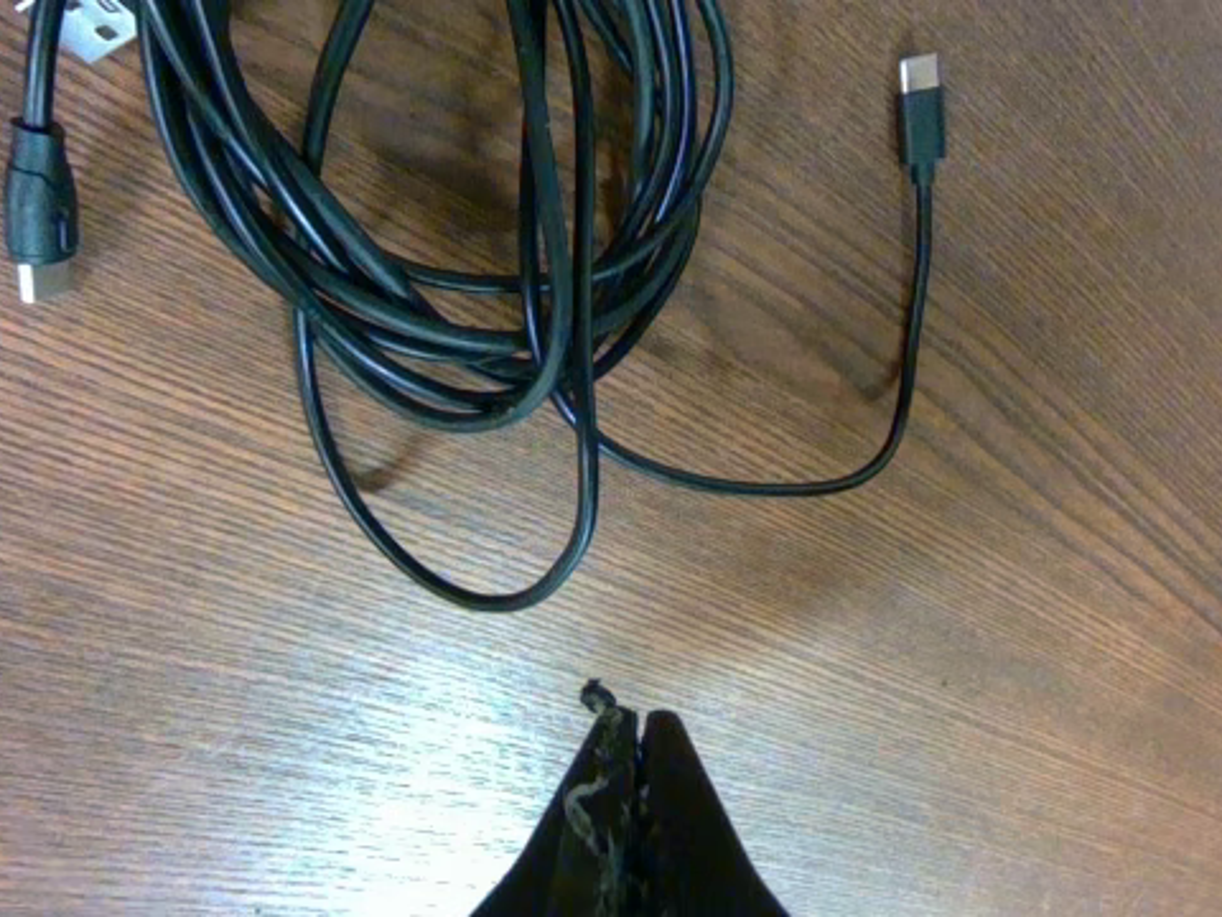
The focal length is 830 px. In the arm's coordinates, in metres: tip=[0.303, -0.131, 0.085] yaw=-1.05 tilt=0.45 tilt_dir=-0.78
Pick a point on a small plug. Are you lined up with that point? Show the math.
Small plug: pixel (39, 192)
Going straight down, the gripper lands at: (461, 477)
Gap right in the image ~ -0.063 m
Gap up in the image ~ 0.059 m
Image right, in the arm's axes = (cos(yaw), sin(yaw)) = (cos(-1.05), sin(-1.05)) = (0.498, -0.867)
Image up, in the arm's axes = (-sin(yaw), cos(yaw)) = (0.867, 0.498)
Move = gap right * image right + gap up * image up = -0.063 * (0.498, -0.867) + 0.059 * (0.867, 0.498) = (0.020, 0.084) m
Target = tip + move = (0.303, -0.131) + (0.020, 0.084) = (0.323, -0.047) m
Distance to move = sqrt(0.020**2 + 0.084**2) = 0.086 m
Lined up (within 0.02 m)? 0.086 >= 0.02, so no
